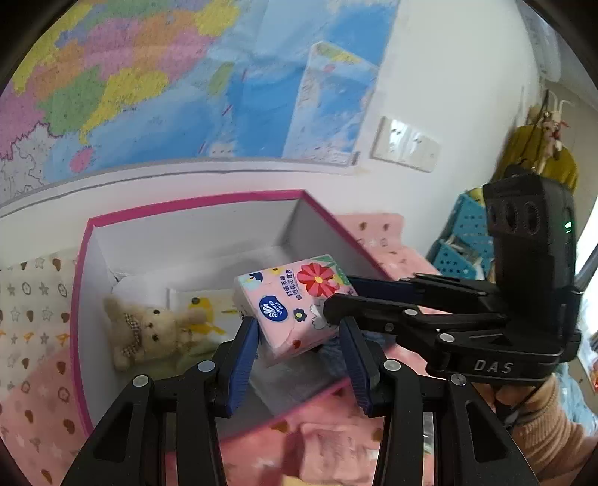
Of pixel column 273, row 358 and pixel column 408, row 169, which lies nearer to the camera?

Pixel column 273, row 358

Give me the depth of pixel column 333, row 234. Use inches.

11.4 in

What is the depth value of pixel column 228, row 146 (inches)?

10.0 in

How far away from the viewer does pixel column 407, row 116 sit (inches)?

13.6 in

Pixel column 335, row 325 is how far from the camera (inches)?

5.0 in

